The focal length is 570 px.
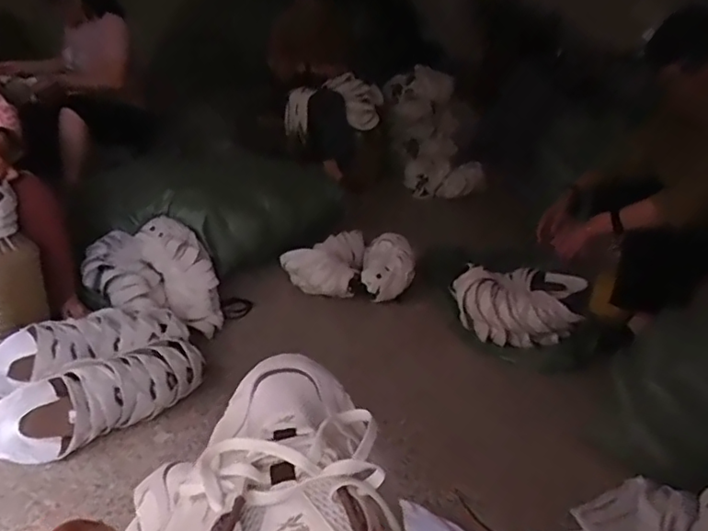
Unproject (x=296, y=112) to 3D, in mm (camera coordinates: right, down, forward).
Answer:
(-288, -766, 2830)

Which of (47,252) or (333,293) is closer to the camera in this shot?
(47,252)

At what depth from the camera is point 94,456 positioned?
1.17 metres

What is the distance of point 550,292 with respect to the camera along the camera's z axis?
1623mm

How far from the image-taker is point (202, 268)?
5.403ft

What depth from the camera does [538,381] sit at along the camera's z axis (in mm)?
1435

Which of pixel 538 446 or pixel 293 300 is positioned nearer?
pixel 538 446

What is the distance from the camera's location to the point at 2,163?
1.30 metres

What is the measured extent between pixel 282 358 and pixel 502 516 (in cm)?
109.7

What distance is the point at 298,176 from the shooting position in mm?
2065

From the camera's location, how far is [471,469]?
1407 mm

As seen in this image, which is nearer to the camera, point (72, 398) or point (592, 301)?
point (72, 398)

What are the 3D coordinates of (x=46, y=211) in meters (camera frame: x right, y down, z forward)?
(-0.781, -0.137, 1.437)

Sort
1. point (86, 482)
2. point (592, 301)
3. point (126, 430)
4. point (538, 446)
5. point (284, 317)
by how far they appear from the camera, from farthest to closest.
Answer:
point (284, 317), point (592, 301), point (538, 446), point (126, 430), point (86, 482)

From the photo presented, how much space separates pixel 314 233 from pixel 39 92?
1267 millimetres

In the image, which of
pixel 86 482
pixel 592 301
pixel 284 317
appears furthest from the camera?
pixel 284 317

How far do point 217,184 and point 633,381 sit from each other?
135.9 centimetres

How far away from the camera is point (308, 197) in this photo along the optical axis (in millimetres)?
2102

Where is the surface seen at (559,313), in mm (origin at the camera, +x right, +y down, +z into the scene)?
(574, 135, 1579)

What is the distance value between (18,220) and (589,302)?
149.1 cm

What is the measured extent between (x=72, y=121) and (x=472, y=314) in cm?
166.7

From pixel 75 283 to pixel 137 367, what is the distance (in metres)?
0.50

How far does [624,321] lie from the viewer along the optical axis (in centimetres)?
152.0
